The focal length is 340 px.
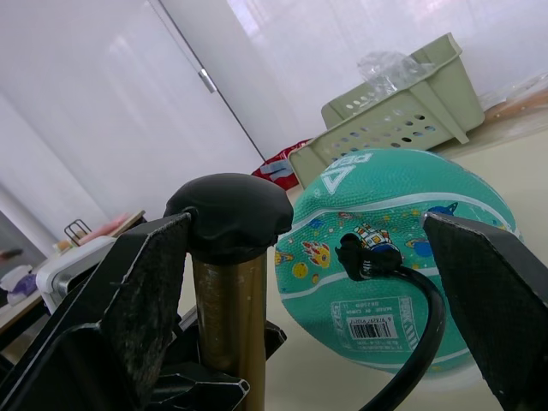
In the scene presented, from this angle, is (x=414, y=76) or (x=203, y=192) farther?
(x=414, y=76)

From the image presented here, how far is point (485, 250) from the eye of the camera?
0.238 ft

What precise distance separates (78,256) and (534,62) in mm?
755

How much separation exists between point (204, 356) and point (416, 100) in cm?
45.5

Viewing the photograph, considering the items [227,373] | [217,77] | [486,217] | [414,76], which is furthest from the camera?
[217,77]

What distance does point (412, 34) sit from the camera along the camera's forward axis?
68.1 centimetres

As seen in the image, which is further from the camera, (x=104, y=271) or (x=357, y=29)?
(x=357, y=29)

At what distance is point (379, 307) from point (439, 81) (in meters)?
0.371

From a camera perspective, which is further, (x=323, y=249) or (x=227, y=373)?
(x=323, y=249)

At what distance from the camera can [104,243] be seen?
0.661ft

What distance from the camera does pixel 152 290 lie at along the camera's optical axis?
71mm

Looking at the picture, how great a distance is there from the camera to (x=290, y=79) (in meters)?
0.899

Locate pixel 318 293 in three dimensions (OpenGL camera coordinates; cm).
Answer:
(3.1, -6.6, -24.2)

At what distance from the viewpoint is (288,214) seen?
11.5cm

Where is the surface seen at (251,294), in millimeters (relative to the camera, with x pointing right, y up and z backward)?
(-9, -35, -126)

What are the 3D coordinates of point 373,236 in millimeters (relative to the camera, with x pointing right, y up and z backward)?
(64, -23, -216)

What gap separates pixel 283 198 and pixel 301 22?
81.1 cm

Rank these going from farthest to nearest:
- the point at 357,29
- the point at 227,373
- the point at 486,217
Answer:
1. the point at 357,29
2. the point at 486,217
3. the point at 227,373

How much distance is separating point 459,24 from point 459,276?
0.712 meters

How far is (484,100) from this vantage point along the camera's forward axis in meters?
0.521

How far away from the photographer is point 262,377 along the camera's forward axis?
0.148 m

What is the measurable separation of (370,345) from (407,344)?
0.077 ft

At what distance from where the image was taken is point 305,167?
23.28 inches
